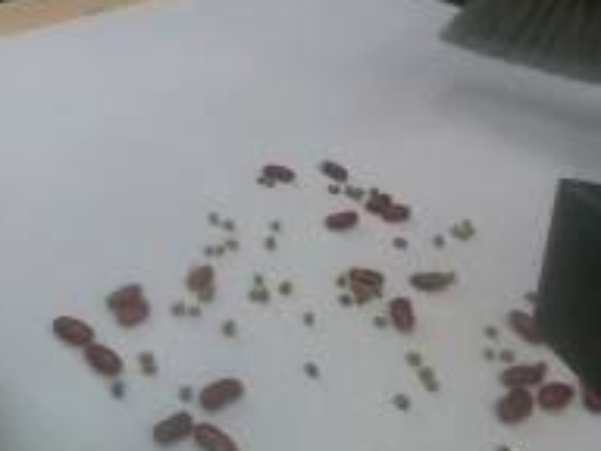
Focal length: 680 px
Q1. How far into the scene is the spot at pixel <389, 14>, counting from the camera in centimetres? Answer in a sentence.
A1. The distance between the camera and the spot at pixel <389, 14> comes out to 58.9 cm.

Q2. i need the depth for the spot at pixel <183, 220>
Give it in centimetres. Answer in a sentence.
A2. The distance from the camera to the spot at pixel <183, 220> is 31.3 cm.

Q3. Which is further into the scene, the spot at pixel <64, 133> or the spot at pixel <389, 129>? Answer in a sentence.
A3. Of the spot at pixel <64, 133> and the spot at pixel <389, 129>, the more distant from the viewpoint is the spot at pixel <389, 129>.

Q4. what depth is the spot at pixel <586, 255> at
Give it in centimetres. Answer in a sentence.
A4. The spot at pixel <586, 255> lies at roughly 9.3 cm from the camera.

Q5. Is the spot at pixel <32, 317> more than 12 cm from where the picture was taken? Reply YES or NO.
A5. YES

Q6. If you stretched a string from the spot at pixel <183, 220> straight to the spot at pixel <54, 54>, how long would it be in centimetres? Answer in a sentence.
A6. The actual distance between the spot at pixel <183, 220> and the spot at pixel <54, 54> is close to 18.5 cm.

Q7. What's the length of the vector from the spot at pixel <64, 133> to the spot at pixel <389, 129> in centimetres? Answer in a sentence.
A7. Measured point to point, the spot at pixel <64, 133> and the spot at pixel <389, 129> are 19.2 cm apart.

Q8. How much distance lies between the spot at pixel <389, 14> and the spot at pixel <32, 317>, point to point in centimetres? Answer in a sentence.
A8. The distance separating the spot at pixel <389, 14> and the spot at pixel <32, 317> is roughly 44.0 cm.

